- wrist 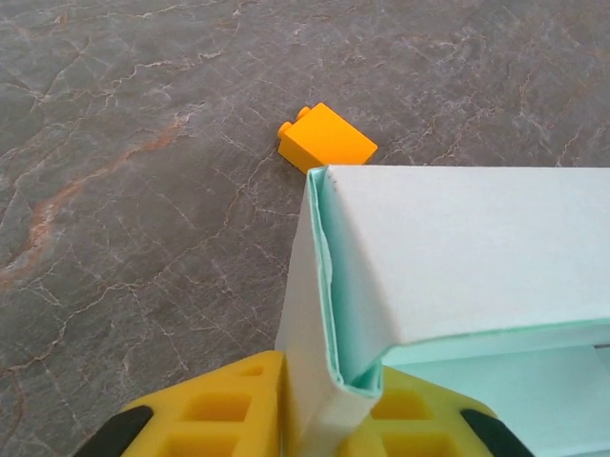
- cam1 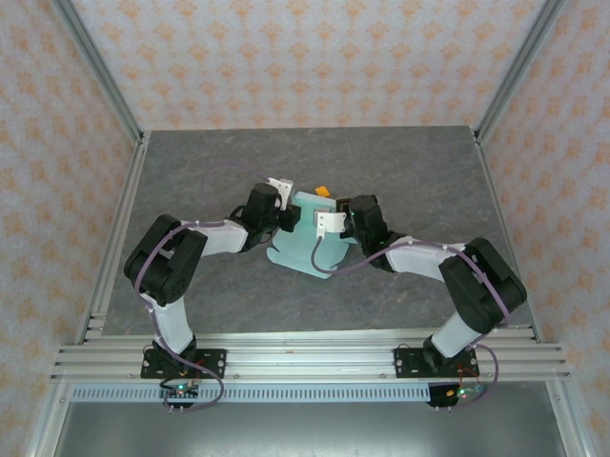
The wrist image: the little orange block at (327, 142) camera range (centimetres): 18
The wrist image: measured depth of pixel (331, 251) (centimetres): 6
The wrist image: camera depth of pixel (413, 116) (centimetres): 23
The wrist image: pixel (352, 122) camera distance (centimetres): 21
